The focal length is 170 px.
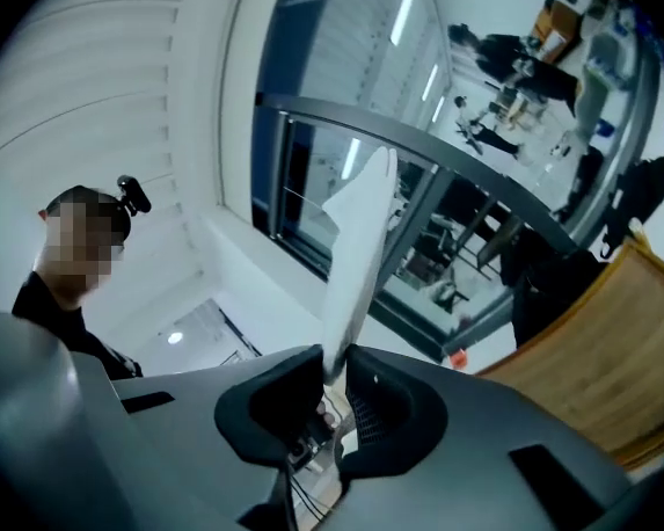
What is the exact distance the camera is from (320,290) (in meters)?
1.058

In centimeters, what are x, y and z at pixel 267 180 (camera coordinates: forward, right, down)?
(103.5, -42.5, -55.6)

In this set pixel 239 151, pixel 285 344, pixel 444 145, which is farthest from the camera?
pixel 285 344

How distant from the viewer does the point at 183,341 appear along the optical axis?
15.090ft

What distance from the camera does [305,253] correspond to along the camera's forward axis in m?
1.185

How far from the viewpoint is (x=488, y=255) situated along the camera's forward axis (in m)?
1.004

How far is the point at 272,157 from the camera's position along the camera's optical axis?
0.880 m

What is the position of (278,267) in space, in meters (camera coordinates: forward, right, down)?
(1.101, -0.343, 0.012)

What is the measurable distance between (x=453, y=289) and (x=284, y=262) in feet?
4.334

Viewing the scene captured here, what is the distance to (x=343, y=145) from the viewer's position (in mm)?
694

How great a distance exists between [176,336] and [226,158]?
638.2cm

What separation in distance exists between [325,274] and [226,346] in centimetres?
631.8

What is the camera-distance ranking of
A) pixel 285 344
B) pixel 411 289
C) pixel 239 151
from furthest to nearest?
1. pixel 285 344
2. pixel 411 289
3. pixel 239 151

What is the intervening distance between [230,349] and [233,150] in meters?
6.489

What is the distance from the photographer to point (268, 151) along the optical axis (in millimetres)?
921

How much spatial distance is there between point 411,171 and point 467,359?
3.281ft

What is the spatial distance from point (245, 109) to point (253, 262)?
3.090 feet

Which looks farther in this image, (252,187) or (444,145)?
(252,187)

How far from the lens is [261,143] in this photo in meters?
0.865

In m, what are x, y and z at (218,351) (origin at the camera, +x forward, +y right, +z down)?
(5.170, -3.959, 3.047)

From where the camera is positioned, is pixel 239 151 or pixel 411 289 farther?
pixel 411 289

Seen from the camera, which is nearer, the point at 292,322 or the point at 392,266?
the point at 392,266

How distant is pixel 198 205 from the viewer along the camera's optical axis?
4.011 feet
